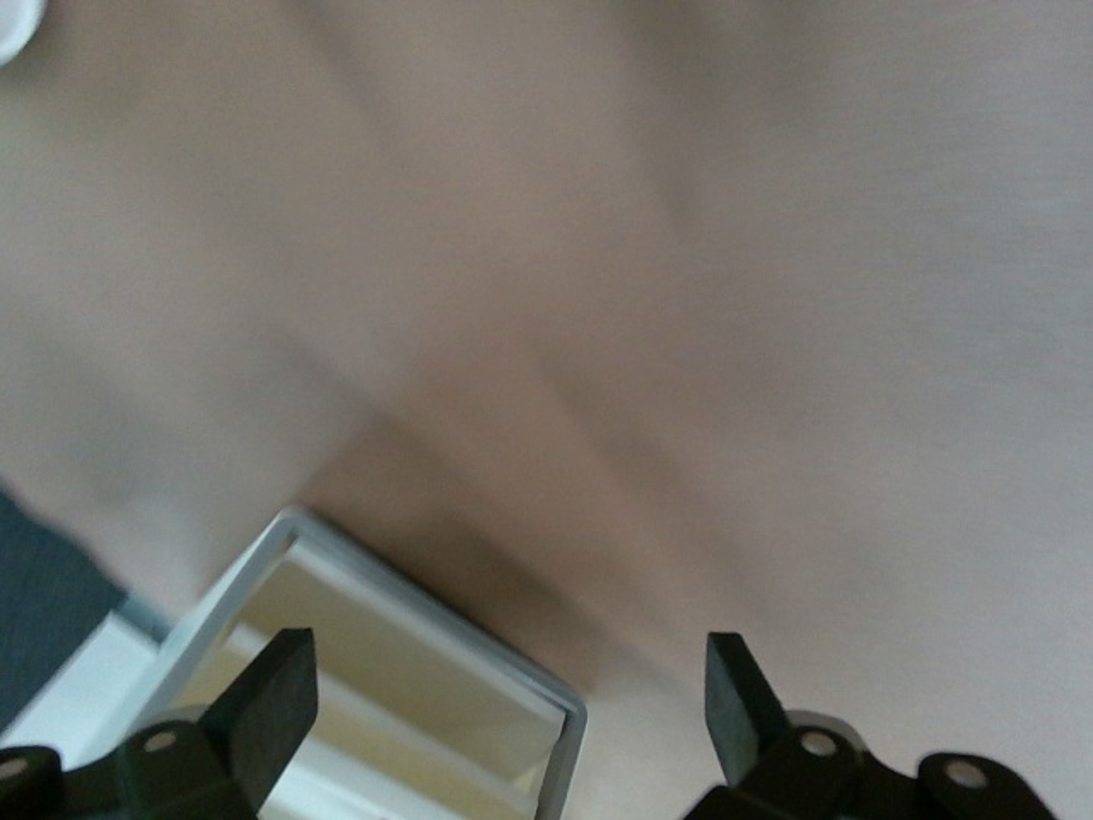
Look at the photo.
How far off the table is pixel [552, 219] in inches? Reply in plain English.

Its height is 0.0 inches.

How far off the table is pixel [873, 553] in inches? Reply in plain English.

It's 0.0 inches up.

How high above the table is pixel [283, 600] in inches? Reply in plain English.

It's 2.0 inches up.

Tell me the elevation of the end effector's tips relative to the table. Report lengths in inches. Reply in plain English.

The tips are 5.3 inches up.

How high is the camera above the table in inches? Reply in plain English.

It's 7.8 inches up.

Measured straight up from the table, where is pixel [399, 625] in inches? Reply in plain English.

Its height is 0.9 inches.

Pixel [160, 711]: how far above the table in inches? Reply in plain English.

It's 5.7 inches up.

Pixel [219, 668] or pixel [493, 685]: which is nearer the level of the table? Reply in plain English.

It's pixel [493, 685].

